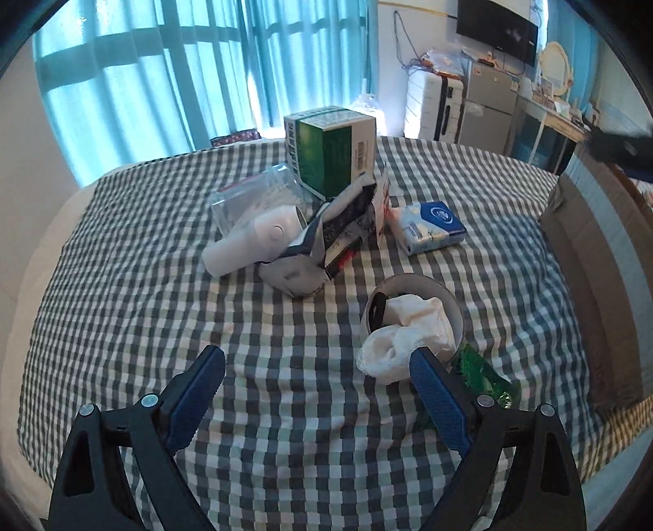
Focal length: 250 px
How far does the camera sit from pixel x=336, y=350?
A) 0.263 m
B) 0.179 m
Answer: B
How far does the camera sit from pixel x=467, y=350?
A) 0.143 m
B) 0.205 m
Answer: A
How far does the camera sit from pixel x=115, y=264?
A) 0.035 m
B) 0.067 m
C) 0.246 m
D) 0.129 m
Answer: C
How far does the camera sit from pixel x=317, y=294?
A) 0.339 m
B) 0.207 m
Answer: B
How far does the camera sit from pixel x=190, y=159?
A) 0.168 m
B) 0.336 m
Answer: B
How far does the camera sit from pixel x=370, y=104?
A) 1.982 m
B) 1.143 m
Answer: B
